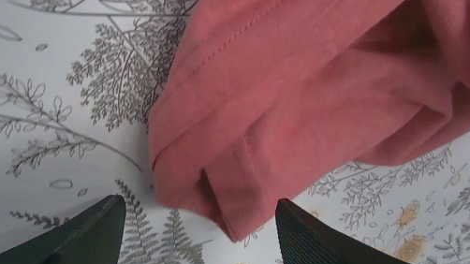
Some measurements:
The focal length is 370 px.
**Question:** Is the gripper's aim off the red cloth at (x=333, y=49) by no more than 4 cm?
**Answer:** nope

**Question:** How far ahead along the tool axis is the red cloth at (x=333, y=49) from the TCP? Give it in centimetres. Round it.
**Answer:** 3 cm

